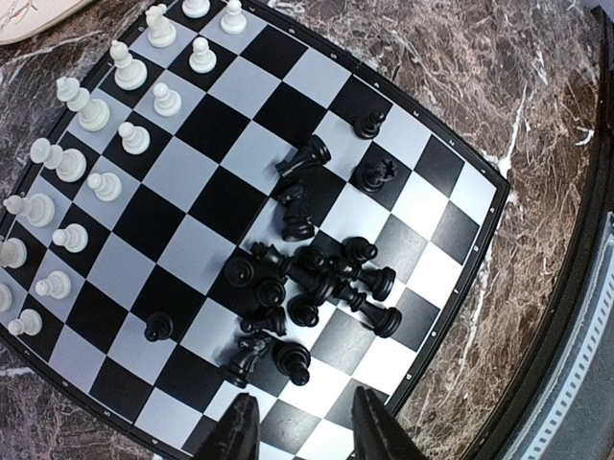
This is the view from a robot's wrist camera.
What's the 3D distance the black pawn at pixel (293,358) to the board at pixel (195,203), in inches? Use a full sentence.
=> The segment joining the black pawn at pixel (293,358) and the board at pixel (195,203) has a length of 3.8 in.
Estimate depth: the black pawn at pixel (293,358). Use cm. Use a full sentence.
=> Measured from the camera, the black pawn at pixel (293,358) is 16.6 cm away.
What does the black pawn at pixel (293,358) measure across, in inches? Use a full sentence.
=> Width-wise, the black pawn at pixel (293,358) comes in at 0.7 in.
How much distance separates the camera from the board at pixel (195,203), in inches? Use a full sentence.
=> The board at pixel (195,203) lies at roughly 6.7 in from the camera.
